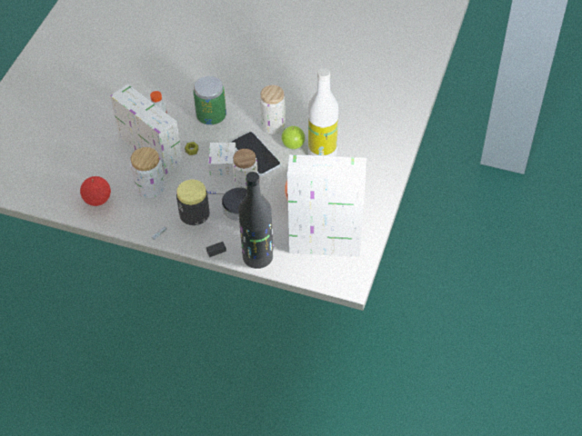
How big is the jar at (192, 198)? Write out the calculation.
True size ≈ 11.4 cm
Endpoints: (190, 179), (195, 224)
Apparent size = √((195 - 190)² + (224 - 179)²) = 45 px
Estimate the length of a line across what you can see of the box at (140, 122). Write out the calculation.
True size ≈ 22.8 cm
Endpoints: (111, 100), (181, 155)
Apparent size = √((181 - 111)² + (155 - 100)²) = 89 px
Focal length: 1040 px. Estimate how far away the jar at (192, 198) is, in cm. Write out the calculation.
Depth = focal length × true size / apparent size = 1040 × 11.4 / 45 = 263.5 cm
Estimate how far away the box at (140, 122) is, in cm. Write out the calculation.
Depth = focal length × true size / apparent size = 1040 × 22.8 / 89 = 266.4 cm
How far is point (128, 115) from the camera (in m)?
2.653
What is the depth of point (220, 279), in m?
3.591
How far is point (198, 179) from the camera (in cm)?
269.2
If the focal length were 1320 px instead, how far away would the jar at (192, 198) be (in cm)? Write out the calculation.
Depth = focal length × true size / apparent size = 1320 × 11.4 / 45 = 334.4 cm
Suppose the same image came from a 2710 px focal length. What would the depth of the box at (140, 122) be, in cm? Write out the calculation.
Depth = focal length × true size / apparent size = 2710 × 22.8 / 89 = 694.2 cm
